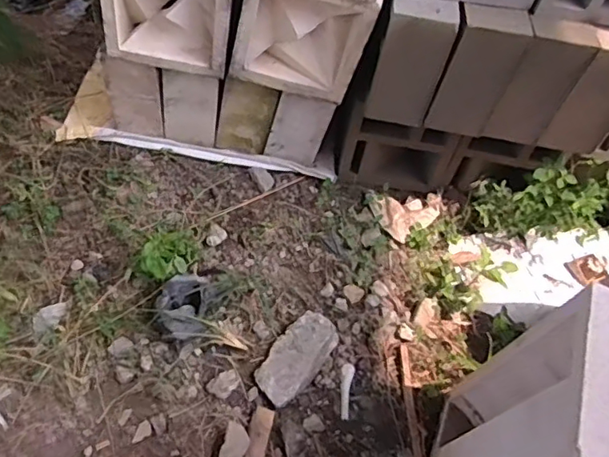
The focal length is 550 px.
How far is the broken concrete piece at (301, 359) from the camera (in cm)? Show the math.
Edge pixels: (331, 321), (263, 393)
Actual size ≈ 16.2 cm
Size in the image = sqrt((331 - 263)^2 + (393 - 321)^2) = 99 px
Distance = focal length * actual size / size in the image = 550 * 16.2 / 99 = 90.0 cm
